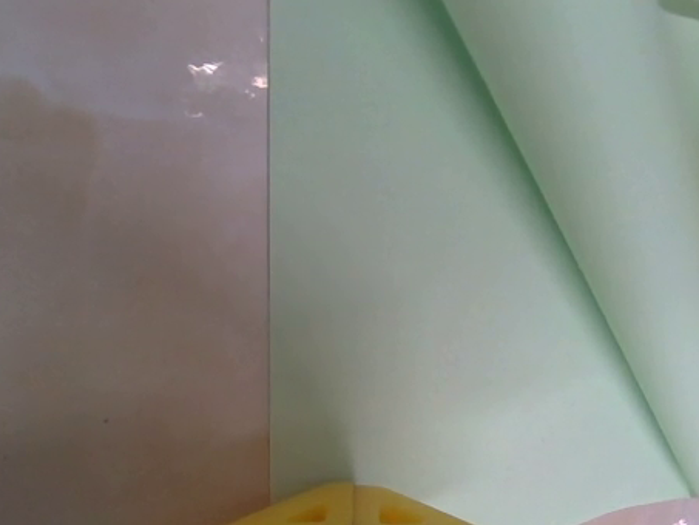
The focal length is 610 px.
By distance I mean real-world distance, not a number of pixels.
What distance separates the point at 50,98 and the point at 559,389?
0.087 metres

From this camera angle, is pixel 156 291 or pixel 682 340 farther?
pixel 682 340

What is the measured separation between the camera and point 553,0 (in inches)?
2.74

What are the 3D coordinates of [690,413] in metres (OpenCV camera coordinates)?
(0.064, 0.028, 0.112)

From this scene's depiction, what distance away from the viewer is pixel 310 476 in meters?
0.089

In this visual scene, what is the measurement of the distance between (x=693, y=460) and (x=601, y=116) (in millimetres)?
82

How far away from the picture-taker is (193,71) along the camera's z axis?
0.219 feet

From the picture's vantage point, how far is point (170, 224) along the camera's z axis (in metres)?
0.070

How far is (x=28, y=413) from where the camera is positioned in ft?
0.228

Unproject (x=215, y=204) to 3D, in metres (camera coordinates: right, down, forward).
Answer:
(-0.016, -0.007, 0.072)

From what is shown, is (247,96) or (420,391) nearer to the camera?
(247,96)

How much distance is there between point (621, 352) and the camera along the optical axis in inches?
4.20

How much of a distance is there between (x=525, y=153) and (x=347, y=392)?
4.2 cm

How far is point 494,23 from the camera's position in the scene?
0.071 m

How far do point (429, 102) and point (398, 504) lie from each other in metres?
0.054

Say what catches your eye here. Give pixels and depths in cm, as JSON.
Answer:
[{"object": "paper", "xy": [452, 304], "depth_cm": 8.9}]

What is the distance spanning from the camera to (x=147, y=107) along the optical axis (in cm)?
6.6
